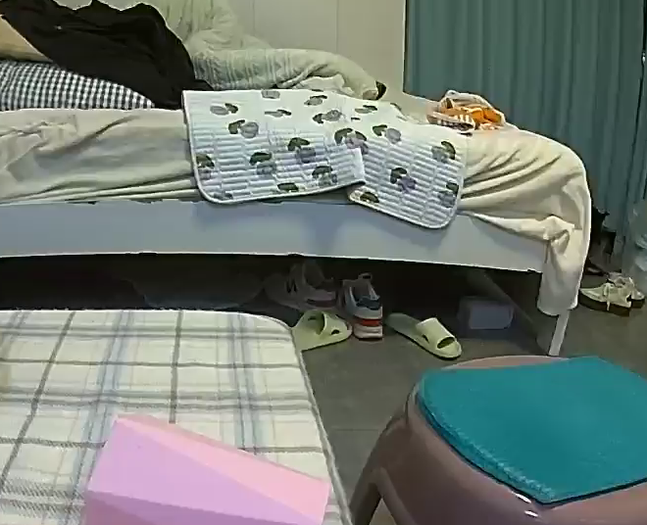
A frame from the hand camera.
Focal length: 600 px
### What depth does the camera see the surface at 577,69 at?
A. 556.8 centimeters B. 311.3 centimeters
B

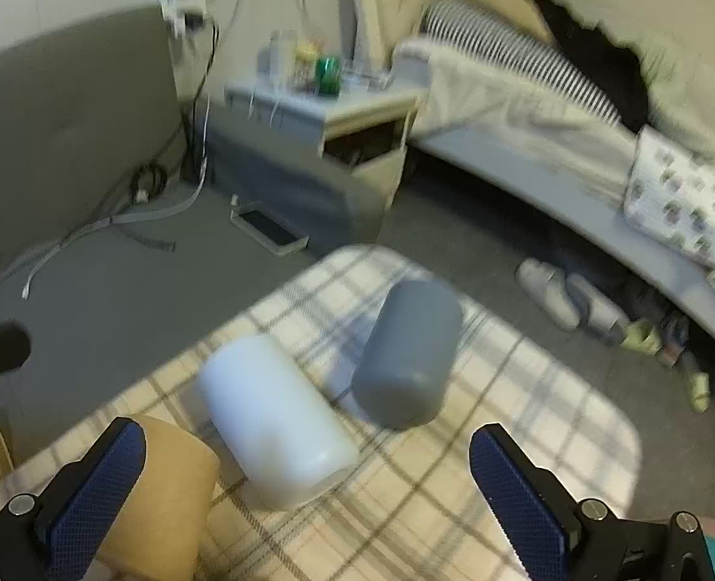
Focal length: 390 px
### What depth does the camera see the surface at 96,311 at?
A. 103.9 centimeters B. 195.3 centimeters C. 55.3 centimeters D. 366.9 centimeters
C

